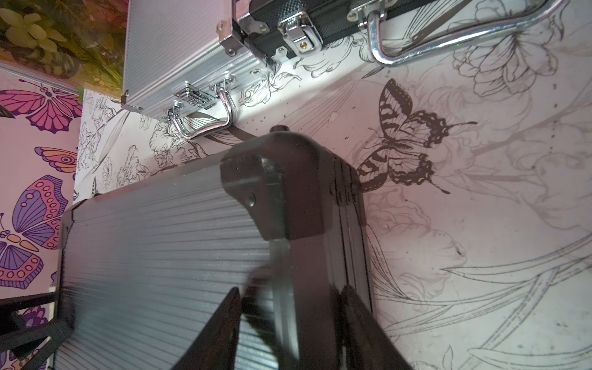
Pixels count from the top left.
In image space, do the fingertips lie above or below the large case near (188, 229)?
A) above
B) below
B
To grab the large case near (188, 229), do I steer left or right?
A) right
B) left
B
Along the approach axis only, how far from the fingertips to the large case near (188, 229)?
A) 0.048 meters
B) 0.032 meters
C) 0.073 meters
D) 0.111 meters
B
